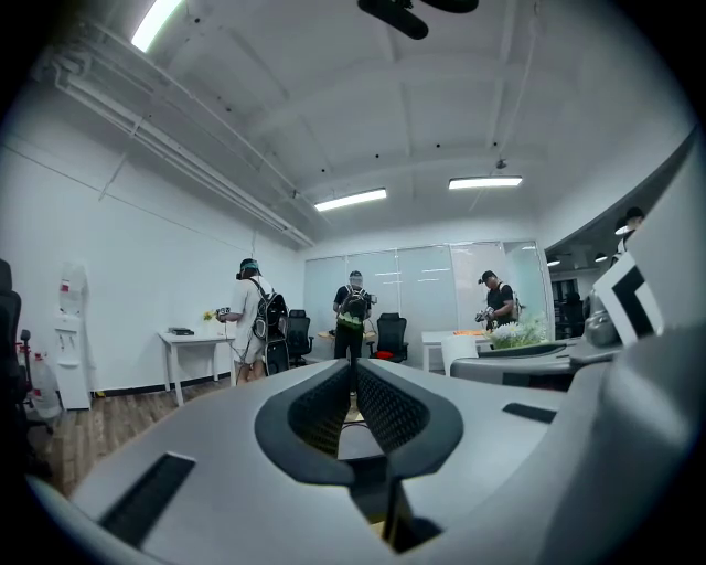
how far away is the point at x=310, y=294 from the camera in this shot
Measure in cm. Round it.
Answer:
390
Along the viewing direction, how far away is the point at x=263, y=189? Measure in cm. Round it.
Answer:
289
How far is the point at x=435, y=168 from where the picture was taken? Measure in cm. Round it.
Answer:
266
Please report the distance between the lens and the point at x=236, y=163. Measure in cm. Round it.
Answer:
225
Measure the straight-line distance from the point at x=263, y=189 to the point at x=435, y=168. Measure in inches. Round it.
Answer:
134
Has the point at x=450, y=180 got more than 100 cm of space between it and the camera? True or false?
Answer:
true
